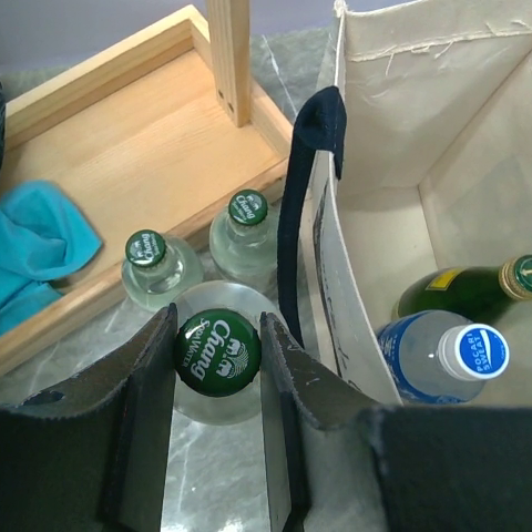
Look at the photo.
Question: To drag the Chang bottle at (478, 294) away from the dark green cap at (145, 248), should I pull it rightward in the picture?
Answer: yes

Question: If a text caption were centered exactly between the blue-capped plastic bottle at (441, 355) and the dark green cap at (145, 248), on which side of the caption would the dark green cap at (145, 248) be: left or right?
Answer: left

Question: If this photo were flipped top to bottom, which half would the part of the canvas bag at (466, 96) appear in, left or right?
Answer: right

